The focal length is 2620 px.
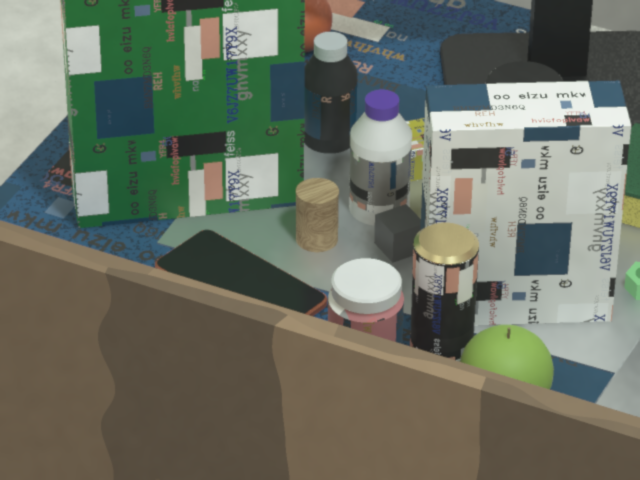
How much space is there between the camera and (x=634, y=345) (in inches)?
87.06

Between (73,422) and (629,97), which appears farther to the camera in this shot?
(629,97)

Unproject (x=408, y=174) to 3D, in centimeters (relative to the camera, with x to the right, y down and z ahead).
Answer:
(7.9, -5.8, 233.8)

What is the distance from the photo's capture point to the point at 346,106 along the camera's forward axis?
7.912 ft

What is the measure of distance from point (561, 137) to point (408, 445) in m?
0.42

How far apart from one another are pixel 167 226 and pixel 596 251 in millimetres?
399

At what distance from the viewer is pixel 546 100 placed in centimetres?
214.8

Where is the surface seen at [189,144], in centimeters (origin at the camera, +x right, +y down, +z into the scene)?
(-11.5, -8.4, 231.1)

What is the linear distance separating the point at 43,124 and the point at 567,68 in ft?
5.06

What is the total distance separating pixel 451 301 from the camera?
6.996 feet

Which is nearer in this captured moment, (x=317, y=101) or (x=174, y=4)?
(x=174, y=4)

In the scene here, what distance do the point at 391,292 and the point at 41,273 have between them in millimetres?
332

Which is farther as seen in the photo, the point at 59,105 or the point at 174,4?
the point at 59,105

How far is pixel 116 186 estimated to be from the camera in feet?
7.63

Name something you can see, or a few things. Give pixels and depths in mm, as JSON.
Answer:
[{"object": "cube", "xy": [396, 232], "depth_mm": 2295}, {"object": "can", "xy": [444, 289], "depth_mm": 2124}]

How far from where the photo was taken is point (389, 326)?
6.831 ft

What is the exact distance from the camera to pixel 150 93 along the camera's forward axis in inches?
89.38

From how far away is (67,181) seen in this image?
94.69 inches
